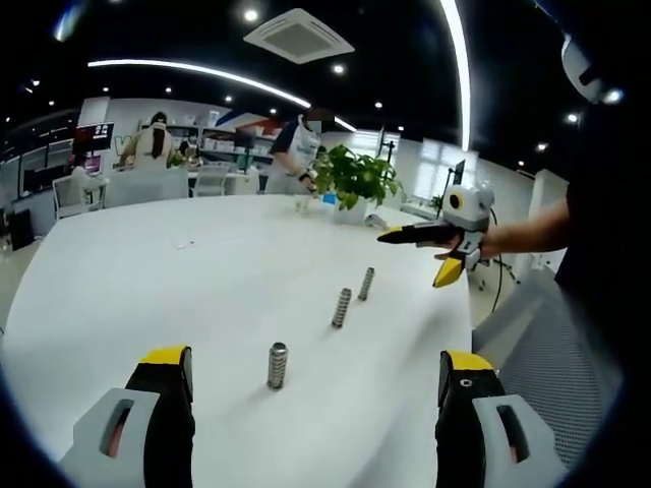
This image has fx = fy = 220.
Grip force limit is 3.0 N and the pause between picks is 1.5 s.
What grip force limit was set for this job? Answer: 3.0 N
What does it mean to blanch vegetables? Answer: Boil them briefly, then chill in ice water
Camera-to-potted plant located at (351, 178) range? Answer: ~82.9 cm
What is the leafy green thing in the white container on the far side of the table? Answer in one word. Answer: Plant
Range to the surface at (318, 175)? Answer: ~89.9 cm
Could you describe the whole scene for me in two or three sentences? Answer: A large white table fills the middle of a bright office with a dark ceiling and strip lights, and three small silver coils stand on it. Someone on the right holds a grey, black and yellow hand-held gripper over the table, while other people are busy in the background near desks and shelves. Two black and grey jaws with yellow tips poke in at the bottom of the view.
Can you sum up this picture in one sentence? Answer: A wide-angle view over a white table in an office shows three upright metal coils, with gripper jaws at the bottom edge and a person holding another gripper on the right.
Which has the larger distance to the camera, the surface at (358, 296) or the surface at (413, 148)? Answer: The surface at (413, 148)
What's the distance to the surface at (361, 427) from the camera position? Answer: ~14.4 cm
